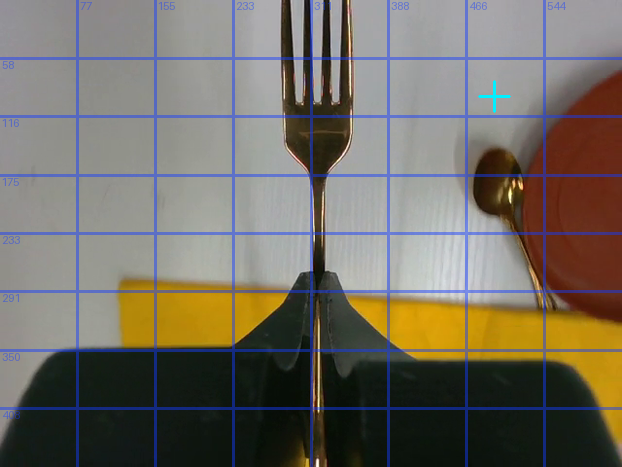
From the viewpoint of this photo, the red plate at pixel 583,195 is 25.4 centimeters away.
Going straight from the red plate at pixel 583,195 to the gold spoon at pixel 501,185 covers 6.3 centimeters.
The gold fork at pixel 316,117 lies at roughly 14.0 centimeters from the camera.
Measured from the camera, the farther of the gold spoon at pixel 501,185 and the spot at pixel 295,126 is the gold spoon at pixel 501,185.
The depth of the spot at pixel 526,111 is 24.6 centimeters.
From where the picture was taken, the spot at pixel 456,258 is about 26.6 centimeters away.
